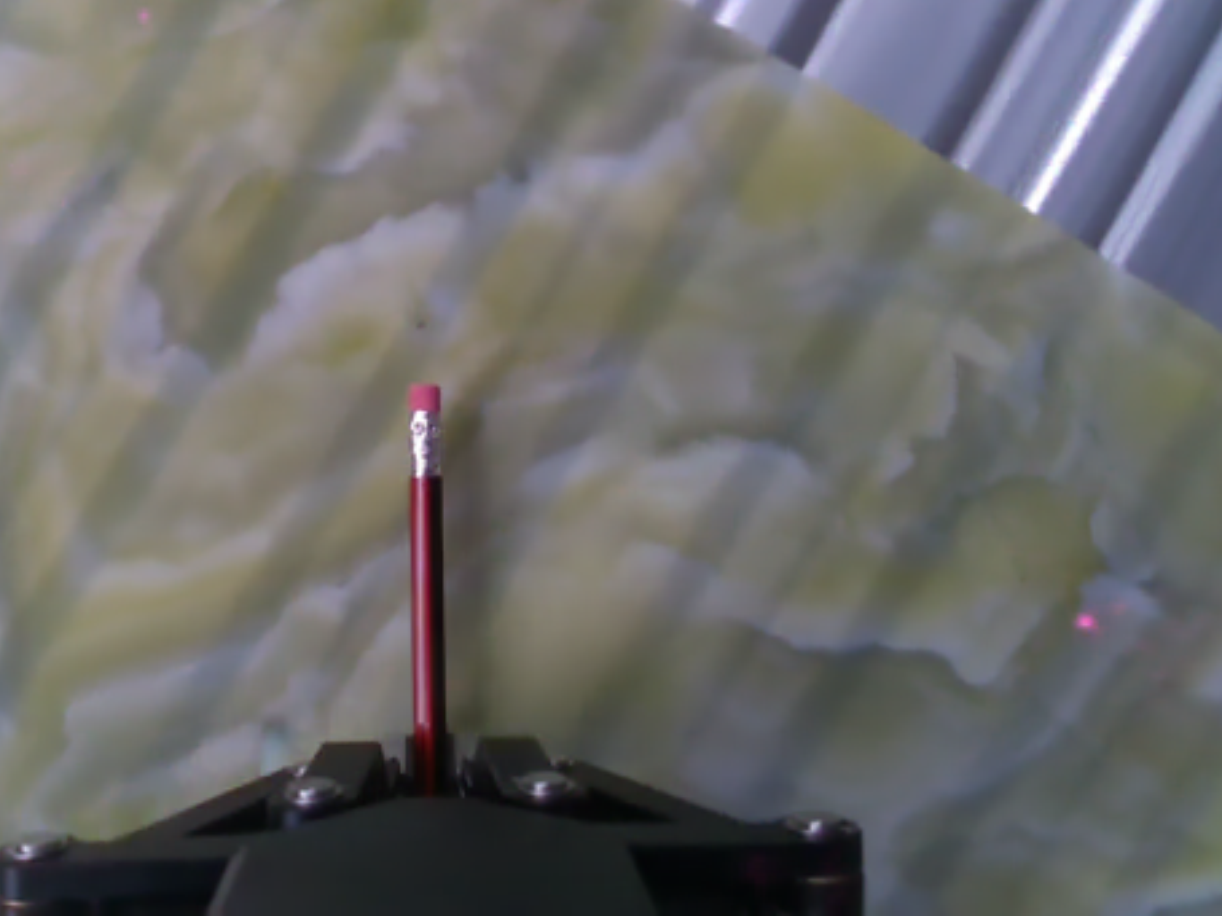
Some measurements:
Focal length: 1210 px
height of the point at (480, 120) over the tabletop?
0 mm

